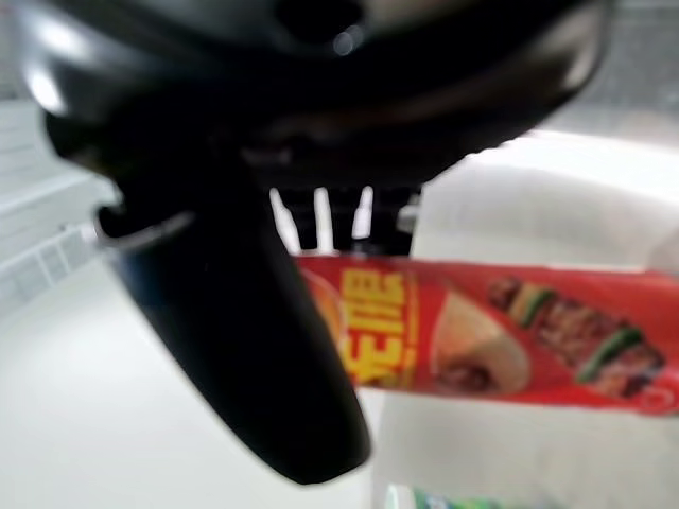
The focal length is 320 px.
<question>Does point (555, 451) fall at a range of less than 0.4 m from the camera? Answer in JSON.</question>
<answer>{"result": true}</answer>
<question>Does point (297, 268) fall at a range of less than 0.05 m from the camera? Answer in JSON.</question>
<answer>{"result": false}</answer>
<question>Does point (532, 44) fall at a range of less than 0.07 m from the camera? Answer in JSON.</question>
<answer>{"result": true}</answer>
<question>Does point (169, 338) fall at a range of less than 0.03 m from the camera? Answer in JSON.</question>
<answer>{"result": false}</answer>
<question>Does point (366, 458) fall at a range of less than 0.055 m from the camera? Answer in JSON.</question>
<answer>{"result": false}</answer>
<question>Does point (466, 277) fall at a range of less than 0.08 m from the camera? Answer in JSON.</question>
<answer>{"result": false}</answer>
